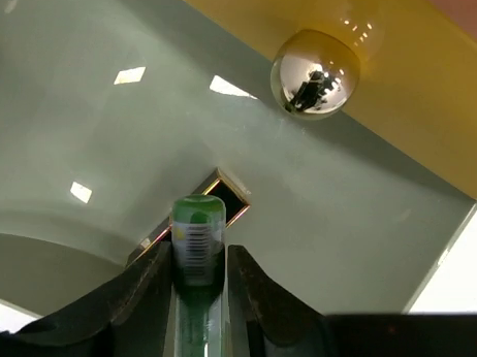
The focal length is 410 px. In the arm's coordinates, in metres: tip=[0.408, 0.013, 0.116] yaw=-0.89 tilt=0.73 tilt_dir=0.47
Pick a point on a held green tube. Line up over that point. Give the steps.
Held green tube: pixel (198, 302)
Spot straight below the gripper: (199, 251)
Gap right in the image ≈ -0.002 m
Gap up in the image ≈ -0.014 m
Image right, in the arm's axes = (cos(yaw), sin(yaw)) = (cos(-0.89), sin(-0.89)) = (0.629, -0.777)
Image up, in the arm's axes = (-sin(yaw), cos(yaw)) = (0.777, 0.629)
Move = gap right × image right + gap up × image up = -0.002 × (0.629, -0.777) + (-0.014) × (0.777, 0.629) = (-0.012, -0.007) m
New position = tip + move = (0.408, 0.013) + (-0.012, -0.007) = (0.396, 0.006) m
Length of the move = √((-0.012)² + (-0.007)²) = 0.014 m
Lined up before moving (within 0.02 m)? 0.014 < 0.02, so yes
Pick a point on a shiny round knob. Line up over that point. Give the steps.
Shiny round knob: pixel (316, 73)
Spot straight below the gripper: (199, 251)
Gap right in the image ≈ 0.024 m
Gap up in the image ≈ 0.058 m
Image right, in the arm's axes = (cos(yaw), sin(yaw)) = (cos(-0.89), sin(-0.89)) = (0.629, -0.777)
Image up, in the arm's axes = (-sin(yaw), cos(yaw)) = (0.777, 0.629)
Move = gap right × image right + gap up × image up = 0.024 × (0.629, -0.777) + 0.058 × (0.777, 0.629) = (0.060, 0.018) m
New position = tip + move = (0.408, 0.013) + (0.060, 0.018) = (0.468, 0.031) m
Length of the move = √(0.060² + 0.018²) = 0.063 m
Lined up before moving (within 0.02 m)? 0.063 ≥ 0.02, so no
